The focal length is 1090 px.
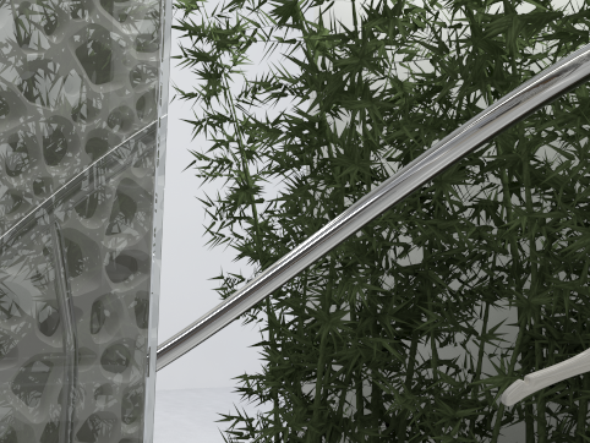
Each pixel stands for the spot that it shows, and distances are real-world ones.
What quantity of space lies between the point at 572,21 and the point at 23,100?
9.88 ft

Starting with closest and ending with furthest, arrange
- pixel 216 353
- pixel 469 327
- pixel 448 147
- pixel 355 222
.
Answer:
pixel 448 147 → pixel 355 222 → pixel 469 327 → pixel 216 353

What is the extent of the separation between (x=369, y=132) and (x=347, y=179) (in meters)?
0.51

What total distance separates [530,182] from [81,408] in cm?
264

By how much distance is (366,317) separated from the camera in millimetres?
4419

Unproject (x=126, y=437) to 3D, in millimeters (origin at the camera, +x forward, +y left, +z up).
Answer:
(1634, 256, -331)

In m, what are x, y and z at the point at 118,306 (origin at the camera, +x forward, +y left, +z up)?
(1.62, 0.27, -0.13)

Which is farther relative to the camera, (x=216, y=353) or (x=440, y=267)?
(x=216, y=353)

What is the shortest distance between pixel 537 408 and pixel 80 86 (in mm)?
2887

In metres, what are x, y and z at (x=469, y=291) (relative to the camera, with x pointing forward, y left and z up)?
(4.34, -0.67, -0.28)

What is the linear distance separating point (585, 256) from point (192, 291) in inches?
249

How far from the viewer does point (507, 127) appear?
2231 millimetres

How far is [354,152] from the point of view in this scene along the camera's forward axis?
398 centimetres

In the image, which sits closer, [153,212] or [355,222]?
[153,212]

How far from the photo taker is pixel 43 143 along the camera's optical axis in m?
1.54

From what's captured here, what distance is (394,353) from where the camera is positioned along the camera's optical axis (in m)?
4.10

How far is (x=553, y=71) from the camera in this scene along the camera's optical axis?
6.74ft

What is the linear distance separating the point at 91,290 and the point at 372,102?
8.09ft

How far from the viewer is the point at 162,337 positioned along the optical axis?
31.6 feet

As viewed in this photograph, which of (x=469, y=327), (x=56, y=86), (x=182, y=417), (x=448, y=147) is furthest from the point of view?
(x=182, y=417)

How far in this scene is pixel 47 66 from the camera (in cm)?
154

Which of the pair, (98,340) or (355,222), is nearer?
(98,340)

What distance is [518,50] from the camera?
14.3 ft
